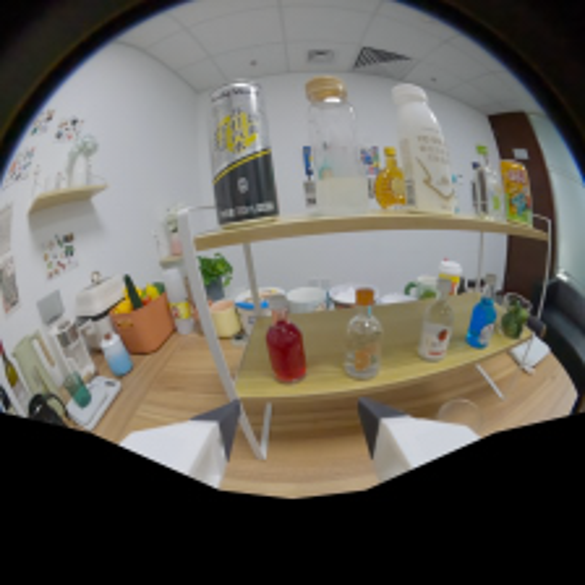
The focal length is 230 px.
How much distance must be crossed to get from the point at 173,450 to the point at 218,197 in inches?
6.99

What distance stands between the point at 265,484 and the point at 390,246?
2102 millimetres

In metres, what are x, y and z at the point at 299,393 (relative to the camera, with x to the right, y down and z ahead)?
(0.007, 0.104, 0.224)

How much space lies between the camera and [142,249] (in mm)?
1045

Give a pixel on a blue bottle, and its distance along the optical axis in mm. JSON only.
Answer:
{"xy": [481, 322], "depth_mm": 214}

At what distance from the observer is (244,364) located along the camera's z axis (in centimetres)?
28.2

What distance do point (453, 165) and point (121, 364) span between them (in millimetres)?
2860

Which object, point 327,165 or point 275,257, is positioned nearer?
point 327,165

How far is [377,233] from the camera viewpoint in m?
1.932

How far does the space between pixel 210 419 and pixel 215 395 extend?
0.392m

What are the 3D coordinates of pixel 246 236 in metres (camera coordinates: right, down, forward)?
(-0.034, -0.043, 0.165)

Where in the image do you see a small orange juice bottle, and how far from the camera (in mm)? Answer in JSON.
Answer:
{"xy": [390, 181], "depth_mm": 261}

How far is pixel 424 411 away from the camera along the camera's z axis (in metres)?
0.319

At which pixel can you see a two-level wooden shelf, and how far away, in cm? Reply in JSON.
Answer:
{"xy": [379, 377], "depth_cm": 22.7}

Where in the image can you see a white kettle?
(95,296)

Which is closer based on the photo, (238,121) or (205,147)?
(238,121)

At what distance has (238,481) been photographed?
0.243 metres

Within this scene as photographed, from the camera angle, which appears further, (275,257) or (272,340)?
(275,257)

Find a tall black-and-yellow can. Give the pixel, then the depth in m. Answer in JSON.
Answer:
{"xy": [244, 155], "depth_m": 0.152}

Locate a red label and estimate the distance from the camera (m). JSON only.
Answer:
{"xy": [437, 330], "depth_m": 0.214}

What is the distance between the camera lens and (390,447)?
0.071 meters

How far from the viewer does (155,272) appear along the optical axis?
117.0 centimetres

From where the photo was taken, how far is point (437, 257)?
1.984 metres
